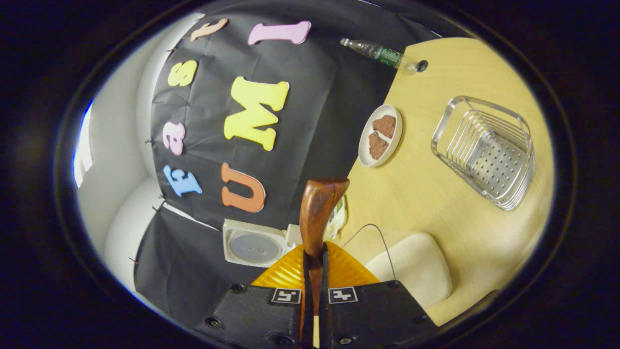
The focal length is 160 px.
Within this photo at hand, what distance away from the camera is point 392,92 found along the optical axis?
0.44 m

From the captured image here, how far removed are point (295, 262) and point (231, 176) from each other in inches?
34.17

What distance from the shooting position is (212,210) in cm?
97.1

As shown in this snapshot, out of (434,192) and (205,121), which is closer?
(434,192)

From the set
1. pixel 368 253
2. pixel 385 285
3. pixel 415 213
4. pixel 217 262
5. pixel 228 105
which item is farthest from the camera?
pixel 217 262

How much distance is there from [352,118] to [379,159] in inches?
12.29

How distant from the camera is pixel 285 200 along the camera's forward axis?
87.2 centimetres

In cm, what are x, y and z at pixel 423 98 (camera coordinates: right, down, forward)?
(26.6, -20.8, 27.2)

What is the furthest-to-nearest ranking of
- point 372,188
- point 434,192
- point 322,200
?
point 372,188 > point 434,192 > point 322,200

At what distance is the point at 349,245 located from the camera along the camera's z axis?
452mm

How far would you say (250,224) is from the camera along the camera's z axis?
1.496ft

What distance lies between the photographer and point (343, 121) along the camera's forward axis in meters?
0.63

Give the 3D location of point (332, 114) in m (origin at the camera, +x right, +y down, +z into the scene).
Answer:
(0.089, -0.279, 0.621)

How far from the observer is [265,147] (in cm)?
74.6

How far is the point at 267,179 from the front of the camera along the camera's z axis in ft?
2.71

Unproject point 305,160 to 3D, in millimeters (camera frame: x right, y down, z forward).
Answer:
(-18, -71, 738)

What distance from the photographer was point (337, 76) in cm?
53.4

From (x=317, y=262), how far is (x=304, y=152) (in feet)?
2.13

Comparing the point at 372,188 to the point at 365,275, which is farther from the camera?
the point at 372,188

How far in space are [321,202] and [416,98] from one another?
407 mm

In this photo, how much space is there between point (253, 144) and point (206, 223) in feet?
2.77

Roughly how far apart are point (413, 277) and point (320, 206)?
201mm

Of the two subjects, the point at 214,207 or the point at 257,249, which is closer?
the point at 257,249
